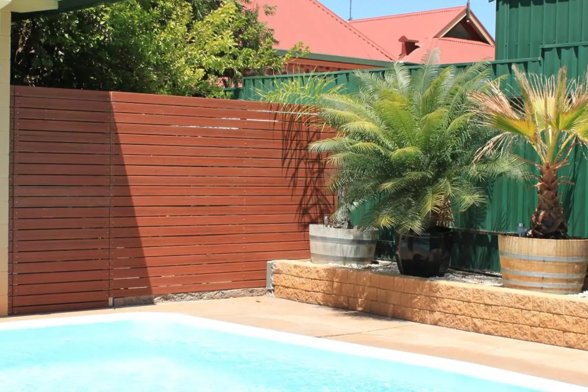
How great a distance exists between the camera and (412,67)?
12.3 metres

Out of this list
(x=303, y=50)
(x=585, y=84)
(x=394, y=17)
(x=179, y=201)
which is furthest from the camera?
(x=394, y=17)

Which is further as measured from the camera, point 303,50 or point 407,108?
point 303,50

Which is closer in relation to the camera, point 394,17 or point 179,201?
point 179,201

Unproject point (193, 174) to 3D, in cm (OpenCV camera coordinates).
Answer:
(-126, -27, 1125)

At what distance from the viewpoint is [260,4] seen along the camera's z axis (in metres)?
28.5

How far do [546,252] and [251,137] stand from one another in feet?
14.3

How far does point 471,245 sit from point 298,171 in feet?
8.63

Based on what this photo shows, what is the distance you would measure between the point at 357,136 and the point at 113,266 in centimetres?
331

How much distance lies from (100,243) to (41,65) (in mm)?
3803

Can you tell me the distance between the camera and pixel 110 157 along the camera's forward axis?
34.8ft

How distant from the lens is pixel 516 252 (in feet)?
30.5

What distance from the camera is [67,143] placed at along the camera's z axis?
10.3m

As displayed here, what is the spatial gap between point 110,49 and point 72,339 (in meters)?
5.74

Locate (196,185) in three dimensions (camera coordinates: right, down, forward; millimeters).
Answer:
(-1234, -133, 11283)

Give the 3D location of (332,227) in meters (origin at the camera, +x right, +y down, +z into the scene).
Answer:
(0.50, 0.41, 11.54)

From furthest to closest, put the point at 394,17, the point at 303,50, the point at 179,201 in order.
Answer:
the point at 394,17
the point at 303,50
the point at 179,201

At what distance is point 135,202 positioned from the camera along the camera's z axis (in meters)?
10.8

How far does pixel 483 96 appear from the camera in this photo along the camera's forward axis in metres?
9.75

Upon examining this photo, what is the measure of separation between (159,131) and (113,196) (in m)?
0.99

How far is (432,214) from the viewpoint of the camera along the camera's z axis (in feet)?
34.0

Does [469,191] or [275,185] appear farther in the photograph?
[275,185]

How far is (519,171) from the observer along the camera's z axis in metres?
9.74
